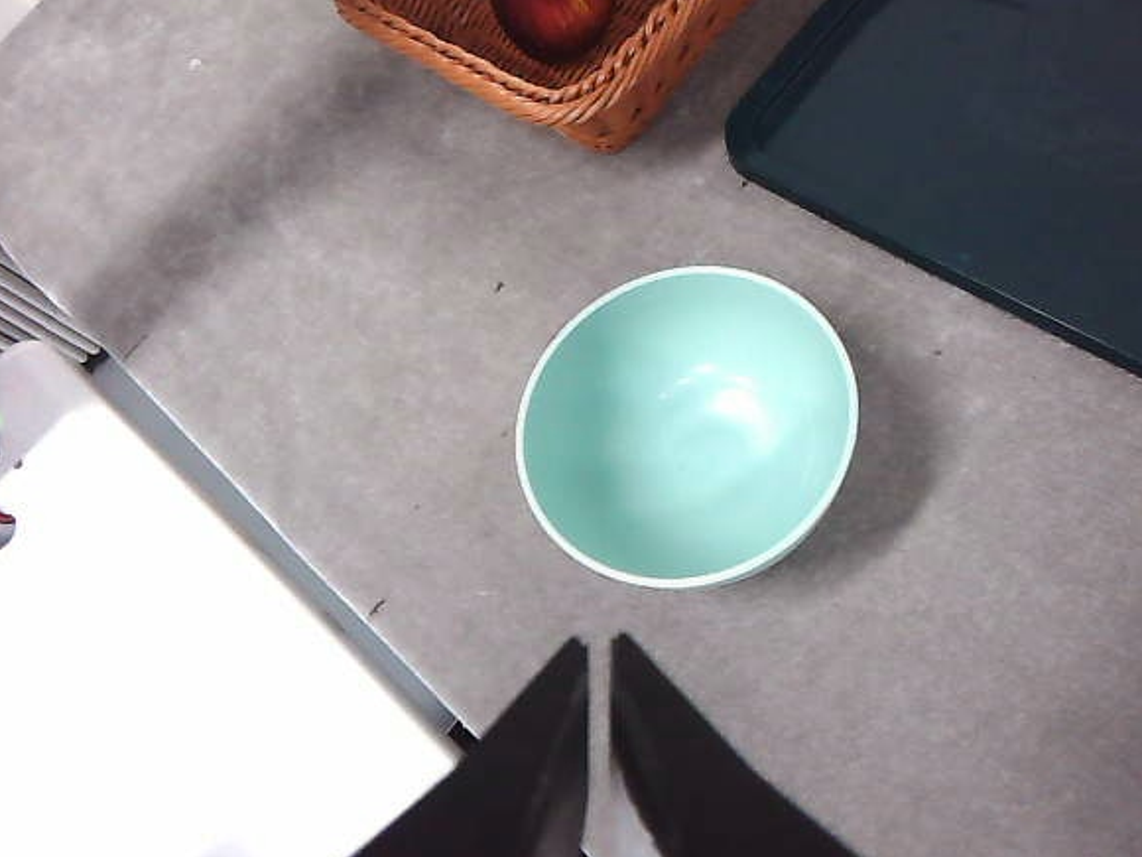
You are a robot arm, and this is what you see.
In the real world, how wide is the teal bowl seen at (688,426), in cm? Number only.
12.0
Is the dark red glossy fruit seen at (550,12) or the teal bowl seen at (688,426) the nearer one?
teal bowl
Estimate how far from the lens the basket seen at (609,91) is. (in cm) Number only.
36.6
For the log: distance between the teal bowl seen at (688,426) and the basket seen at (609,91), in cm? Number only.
14.1
